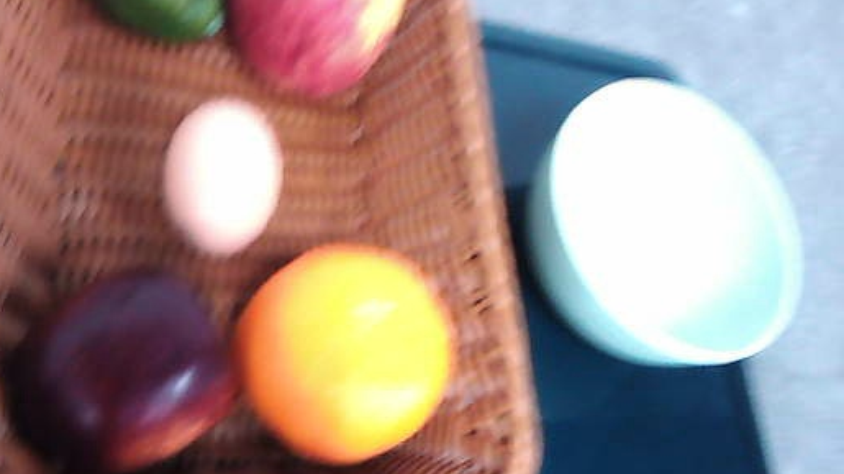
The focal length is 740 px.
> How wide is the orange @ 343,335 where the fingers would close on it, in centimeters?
7.6 cm wide.
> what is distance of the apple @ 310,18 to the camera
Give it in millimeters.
That's 288 mm.
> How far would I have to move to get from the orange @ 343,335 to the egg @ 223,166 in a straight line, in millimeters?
Around 82 mm.
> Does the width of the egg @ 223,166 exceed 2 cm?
Yes
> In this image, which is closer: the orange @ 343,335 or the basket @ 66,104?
The orange is closest.
